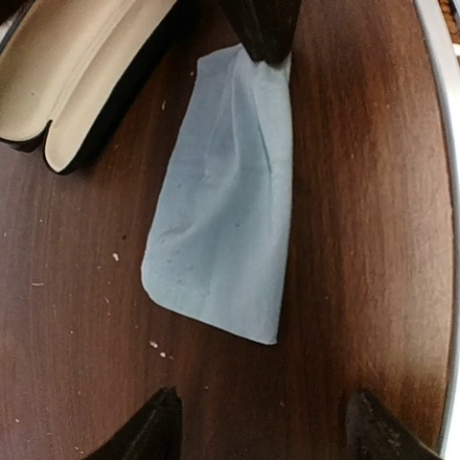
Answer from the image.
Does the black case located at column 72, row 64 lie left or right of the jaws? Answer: Left, I think.
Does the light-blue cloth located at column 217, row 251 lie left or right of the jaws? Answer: Left, I think.
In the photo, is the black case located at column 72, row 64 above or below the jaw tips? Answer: The black case located at column 72, row 64 appears above the jaw tips in the photo.
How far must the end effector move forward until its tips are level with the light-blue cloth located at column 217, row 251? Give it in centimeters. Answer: Something like 5.6 cm.
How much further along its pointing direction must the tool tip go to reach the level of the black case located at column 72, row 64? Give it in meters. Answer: The black case located at column 72, row 64: 0.143 m.
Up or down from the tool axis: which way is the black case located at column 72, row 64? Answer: The gripper should go up.
